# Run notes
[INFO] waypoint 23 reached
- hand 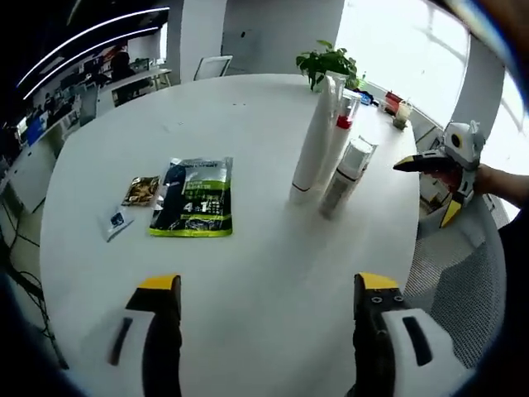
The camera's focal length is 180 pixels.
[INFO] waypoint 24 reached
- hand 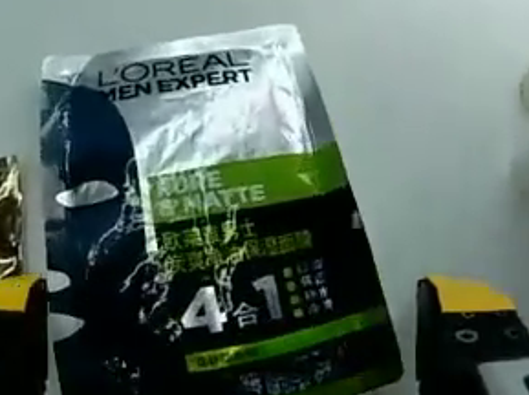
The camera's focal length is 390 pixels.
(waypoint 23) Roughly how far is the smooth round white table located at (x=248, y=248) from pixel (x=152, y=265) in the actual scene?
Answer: Around 0.125 metres
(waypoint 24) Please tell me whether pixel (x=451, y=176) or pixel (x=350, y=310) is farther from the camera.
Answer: Pixel (x=451, y=176)
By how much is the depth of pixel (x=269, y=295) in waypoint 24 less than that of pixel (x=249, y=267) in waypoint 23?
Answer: 0.057 metres
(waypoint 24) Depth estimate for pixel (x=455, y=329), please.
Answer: Around 0.088 metres
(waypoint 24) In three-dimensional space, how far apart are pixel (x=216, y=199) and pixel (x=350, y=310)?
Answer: Around 0.063 metres
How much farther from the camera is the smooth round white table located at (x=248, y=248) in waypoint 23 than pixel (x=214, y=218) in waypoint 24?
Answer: 0.068 metres
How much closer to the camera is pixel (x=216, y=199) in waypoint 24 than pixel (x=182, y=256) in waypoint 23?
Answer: 0.045 metres
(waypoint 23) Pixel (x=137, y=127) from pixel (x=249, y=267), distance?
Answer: Around 0.509 metres
